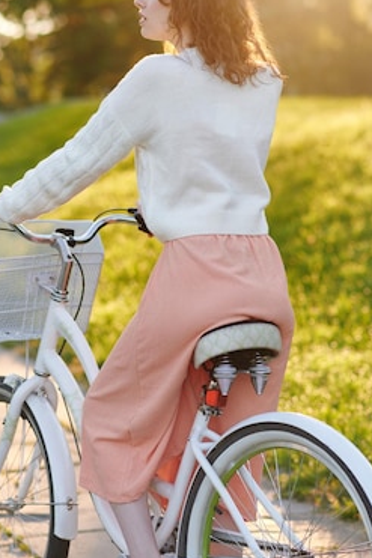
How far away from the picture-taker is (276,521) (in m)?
3.47

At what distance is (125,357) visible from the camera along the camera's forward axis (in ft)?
12.0

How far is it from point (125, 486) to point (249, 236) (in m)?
0.67

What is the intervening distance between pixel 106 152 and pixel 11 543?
4.72ft

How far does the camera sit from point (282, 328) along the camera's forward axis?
11.8ft

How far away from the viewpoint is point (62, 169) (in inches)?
144

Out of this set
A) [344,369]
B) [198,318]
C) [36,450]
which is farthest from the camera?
[344,369]

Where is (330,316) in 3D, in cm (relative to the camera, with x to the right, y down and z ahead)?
(82, 21, 883)

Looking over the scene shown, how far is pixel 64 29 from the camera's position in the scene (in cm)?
4436

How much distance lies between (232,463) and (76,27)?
41.2 meters

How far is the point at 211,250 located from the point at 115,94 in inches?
16.6

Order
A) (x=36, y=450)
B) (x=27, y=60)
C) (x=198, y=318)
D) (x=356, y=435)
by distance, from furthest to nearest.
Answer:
(x=27, y=60), (x=356, y=435), (x=36, y=450), (x=198, y=318)

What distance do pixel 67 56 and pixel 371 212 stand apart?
34.4 metres

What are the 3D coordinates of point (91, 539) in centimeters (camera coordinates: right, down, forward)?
(-32, 89, 525)

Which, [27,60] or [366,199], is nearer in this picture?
[366,199]

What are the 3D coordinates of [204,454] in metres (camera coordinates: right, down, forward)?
(0.04, 0.41, 3.61)

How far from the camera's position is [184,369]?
3.56 metres

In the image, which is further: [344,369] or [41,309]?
[344,369]

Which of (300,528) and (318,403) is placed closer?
(300,528)

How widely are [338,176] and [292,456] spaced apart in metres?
8.83

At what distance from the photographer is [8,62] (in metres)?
54.6

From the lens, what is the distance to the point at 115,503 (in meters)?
3.73

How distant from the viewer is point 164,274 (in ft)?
11.7
